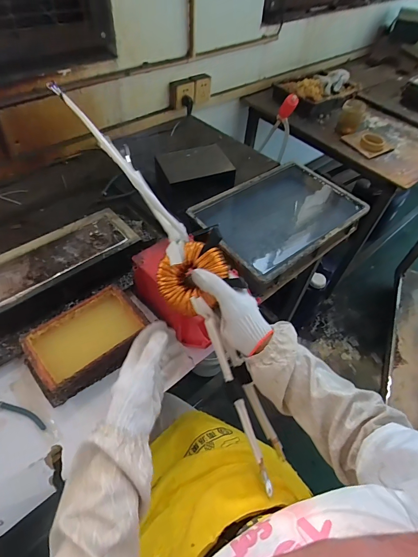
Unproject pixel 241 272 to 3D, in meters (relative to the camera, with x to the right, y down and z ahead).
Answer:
(0.074, -0.015, 0.747)

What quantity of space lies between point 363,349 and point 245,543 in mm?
1517

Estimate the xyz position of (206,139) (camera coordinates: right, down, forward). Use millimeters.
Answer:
(-9, -534, 1258)

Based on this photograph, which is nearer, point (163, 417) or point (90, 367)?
point (90, 367)

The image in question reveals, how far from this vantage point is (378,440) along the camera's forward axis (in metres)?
0.367

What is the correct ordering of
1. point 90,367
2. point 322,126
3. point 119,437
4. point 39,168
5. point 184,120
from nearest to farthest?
point 119,437, point 90,367, point 39,168, point 184,120, point 322,126

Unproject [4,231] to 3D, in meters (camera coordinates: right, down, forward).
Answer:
(-0.519, -0.119, 0.827)

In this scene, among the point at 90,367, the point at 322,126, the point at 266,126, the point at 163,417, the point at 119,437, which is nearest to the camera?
the point at 119,437

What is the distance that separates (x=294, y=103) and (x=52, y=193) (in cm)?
96.2

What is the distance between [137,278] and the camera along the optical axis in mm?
675

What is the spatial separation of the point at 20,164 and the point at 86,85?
1.071 ft

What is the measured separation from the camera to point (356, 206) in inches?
37.41

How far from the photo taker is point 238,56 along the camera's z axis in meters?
1.381

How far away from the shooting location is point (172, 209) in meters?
0.966

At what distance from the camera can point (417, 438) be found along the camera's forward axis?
1.138 ft

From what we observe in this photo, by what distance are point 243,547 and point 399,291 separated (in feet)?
6.106

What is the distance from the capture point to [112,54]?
3.392ft

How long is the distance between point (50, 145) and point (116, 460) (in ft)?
3.405

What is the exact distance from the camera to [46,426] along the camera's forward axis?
558 millimetres

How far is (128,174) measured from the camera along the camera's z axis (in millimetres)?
388

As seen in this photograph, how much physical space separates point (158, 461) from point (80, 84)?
3.544 ft

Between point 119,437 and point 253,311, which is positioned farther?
point 253,311
